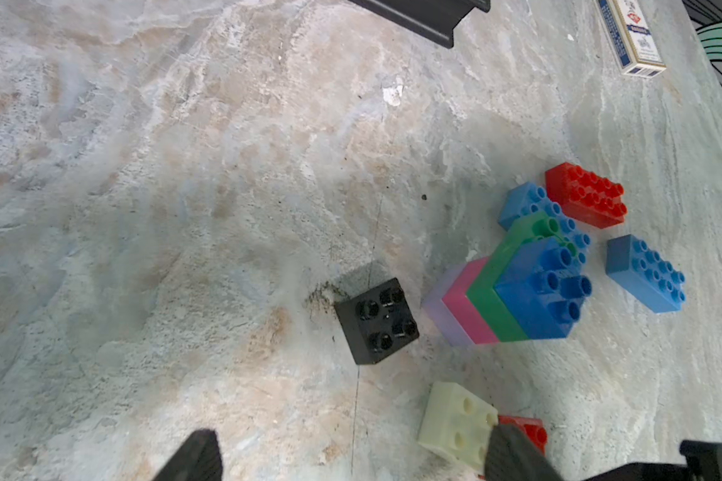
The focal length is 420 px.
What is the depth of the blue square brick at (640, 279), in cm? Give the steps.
Physical size ≈ 3.5 cm
Edges: (630, 292), (660, 256)
Size in pixels = √((660 − 630)² + (292 − 256)²) = 47 px
Distance from the camera = focal length × physical size / size in pixels = 420 × 3.5 / 47 = 31.3 cm
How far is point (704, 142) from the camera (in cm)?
49.1
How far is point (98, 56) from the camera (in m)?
0.207
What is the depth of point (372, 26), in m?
0.299
